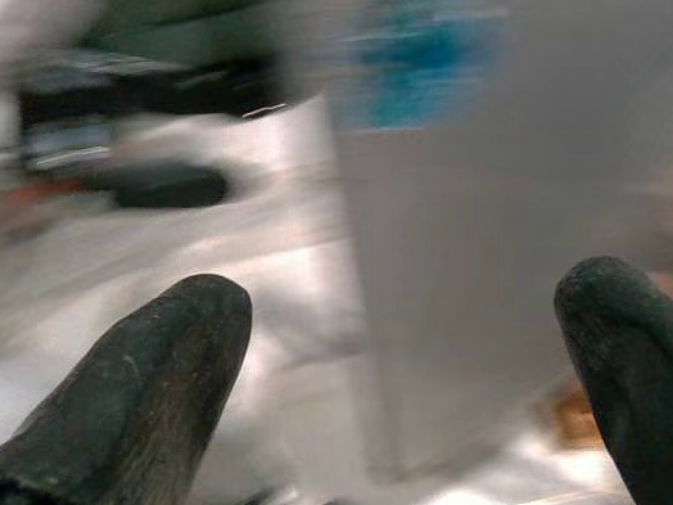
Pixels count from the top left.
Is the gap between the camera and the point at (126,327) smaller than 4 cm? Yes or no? No.
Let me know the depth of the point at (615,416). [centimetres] About 7.9 cm.
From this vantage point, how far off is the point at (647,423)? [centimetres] About 7.0 cm.
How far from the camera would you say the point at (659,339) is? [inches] About 2.7 in.
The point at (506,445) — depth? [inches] About 32.2 in.
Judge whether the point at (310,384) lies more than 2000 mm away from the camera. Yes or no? No.
